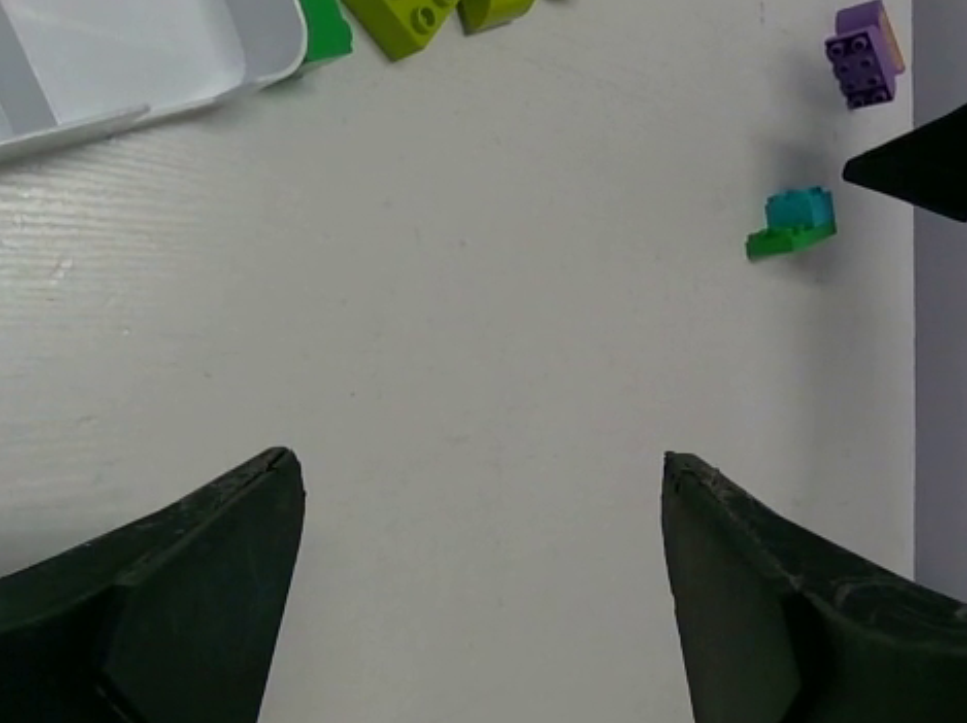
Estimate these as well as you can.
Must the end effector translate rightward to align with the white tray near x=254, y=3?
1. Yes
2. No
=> 2.
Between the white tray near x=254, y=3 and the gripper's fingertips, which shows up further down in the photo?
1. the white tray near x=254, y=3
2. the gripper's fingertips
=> 2.
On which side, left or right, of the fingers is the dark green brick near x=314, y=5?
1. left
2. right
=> 1.
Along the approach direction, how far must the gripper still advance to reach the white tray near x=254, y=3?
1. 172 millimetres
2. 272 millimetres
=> 1.
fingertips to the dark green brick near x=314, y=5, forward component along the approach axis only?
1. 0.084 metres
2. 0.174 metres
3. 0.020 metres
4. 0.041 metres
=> 2.
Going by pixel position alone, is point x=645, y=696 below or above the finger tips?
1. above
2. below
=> 2.
